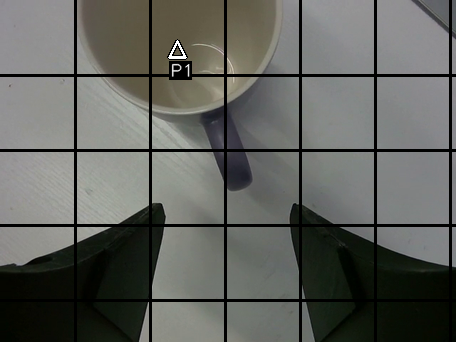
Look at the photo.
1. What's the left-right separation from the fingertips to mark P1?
left by 1.4 inches
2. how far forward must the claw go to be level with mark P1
4.6 inches
